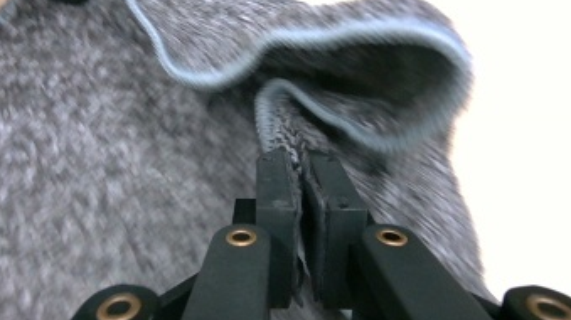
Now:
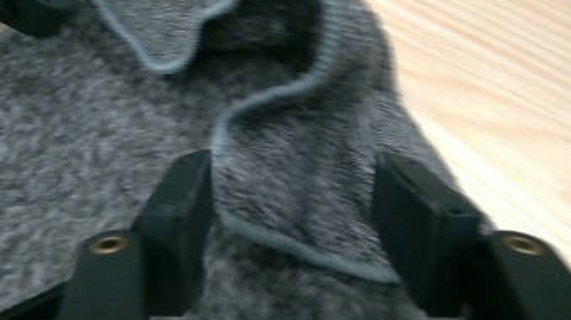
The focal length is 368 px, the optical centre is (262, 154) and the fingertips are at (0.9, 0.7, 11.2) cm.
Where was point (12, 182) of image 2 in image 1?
[1, 227]
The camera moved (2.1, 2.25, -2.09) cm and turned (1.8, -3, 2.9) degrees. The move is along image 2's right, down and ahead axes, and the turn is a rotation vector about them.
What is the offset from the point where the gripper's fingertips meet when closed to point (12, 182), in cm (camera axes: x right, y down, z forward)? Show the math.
Match in image 1: (1, 227)
Lens distortion: small
Without the rotation = (1, 227) rotated by (-1.8, 3, -2.9) degrees = (31, 249)
Parallax in y = 249 - 182 = 67 px
Pixels from centre = 249 - 154 = 95 px
Depth = (focal length * move down - pixels from centre * move ahead) / parallax = (368 * 2.25 - 95 * (-2.09)) / 67 = (828 - (-198.55)) / 67 = 1026.55 / 67 = 15.3 cm
Right of the camera = (x - centre x) * depth / focal length = (12 - 262) * 15.3 / 368 = -10.4 cm
Down from the camera = (y - centre y) * depth / focal length = (182 - 154) * 15.3 / 368 = 1.2 cm
From the fingertips = (right, down, depth) - fingertips = (-10.4, 1.2, 15.3) - (0.9, 0.7, 11.2) = (-11.3, 0.5, 4.1) cm
Between the fingers? no
